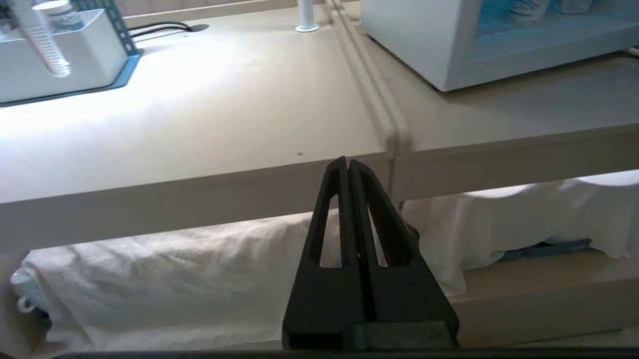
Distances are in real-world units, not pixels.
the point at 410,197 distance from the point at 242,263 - 0.41 m
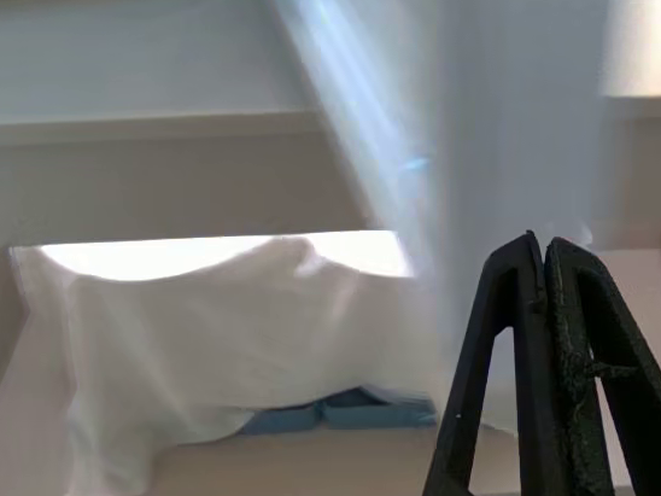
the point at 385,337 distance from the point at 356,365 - 0.06 m
